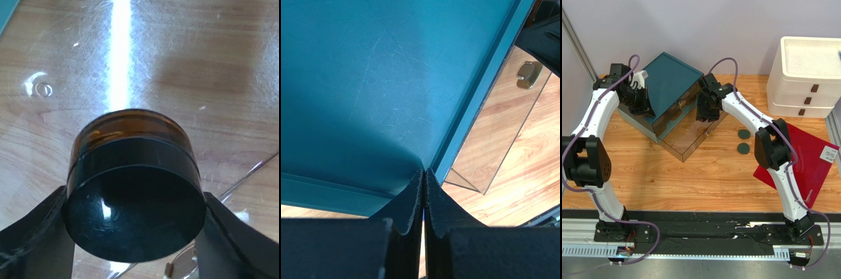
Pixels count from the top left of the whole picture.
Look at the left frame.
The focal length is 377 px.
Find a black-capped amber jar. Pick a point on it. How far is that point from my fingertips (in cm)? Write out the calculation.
Where the fingertips would meet: at (137, 198), depth ~ 14.9 cm
Black-capped amber jar: at (133, 142), depth ~ 12.0 cm
Ahead = object depth - fingertip depth = 12.0 - 14.9 = -2.9 cm
Right of the fingertips ~ -0.1 cm
Down from the fingertips ~ -2.1 cm
Distance = sqrt(ahead**2 + right**2 + down**2) = sqrt((-2.9)**2 + (-0.1)**2 + (-2.1)**2) = 3.6 cm
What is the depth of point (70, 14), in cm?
18.7
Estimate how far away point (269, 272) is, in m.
0.07
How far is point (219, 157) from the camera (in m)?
0.20
